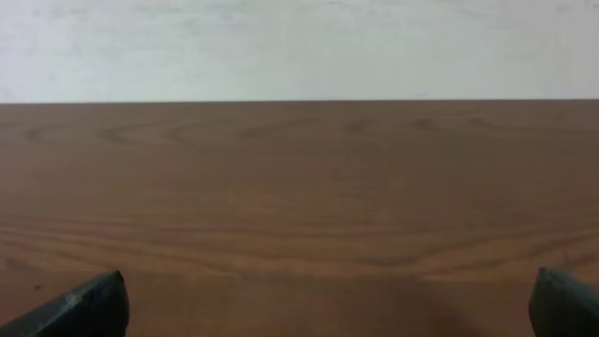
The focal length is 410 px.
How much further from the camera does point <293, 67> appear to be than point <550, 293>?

47.6 centimetres

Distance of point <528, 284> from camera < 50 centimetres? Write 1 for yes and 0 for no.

1

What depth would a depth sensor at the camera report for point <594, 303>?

7.3 centimetres

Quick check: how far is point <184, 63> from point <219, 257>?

34.2 centimetres

